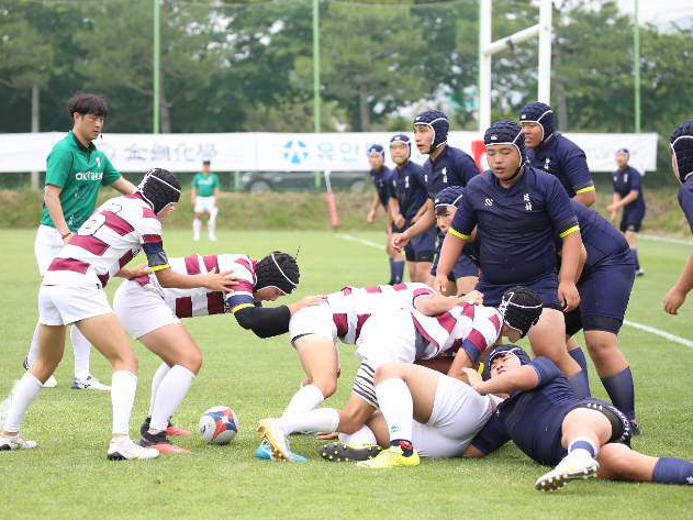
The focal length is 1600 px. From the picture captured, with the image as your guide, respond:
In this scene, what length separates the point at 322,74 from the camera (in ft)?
198

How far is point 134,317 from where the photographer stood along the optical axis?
9296 millimetres

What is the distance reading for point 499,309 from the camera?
8.99 m

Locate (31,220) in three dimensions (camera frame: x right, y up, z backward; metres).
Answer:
(-10.42, 1.31, -52.68)

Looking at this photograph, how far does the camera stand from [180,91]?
60425 millimetres

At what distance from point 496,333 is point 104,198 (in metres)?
45.6

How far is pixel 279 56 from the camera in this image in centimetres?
6261

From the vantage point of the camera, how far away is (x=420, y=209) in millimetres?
20351

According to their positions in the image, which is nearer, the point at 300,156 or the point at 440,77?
the point at 300,156

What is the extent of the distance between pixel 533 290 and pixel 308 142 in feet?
142

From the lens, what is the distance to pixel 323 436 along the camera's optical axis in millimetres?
9562

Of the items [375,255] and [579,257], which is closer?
[579,257]

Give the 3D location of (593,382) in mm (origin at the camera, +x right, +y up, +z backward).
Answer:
(2012, -993, -13015)

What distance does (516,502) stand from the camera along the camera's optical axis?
7052mm

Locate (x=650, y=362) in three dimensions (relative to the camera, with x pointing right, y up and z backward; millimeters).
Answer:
(2756, -925, -14481)

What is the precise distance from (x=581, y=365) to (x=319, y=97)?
4888cm

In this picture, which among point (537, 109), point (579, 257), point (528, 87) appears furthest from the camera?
point (528, 87)

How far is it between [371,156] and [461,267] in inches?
405

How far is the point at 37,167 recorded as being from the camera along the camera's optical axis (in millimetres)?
51149

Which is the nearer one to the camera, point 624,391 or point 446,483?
point 446,483

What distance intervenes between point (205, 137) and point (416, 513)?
4584 cm

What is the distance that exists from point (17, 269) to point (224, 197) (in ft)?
88.4

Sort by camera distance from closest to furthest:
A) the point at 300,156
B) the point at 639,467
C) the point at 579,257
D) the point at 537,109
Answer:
the point at 639,467 → the point at 579,257 → the point at 537,109 → the point at 300,156
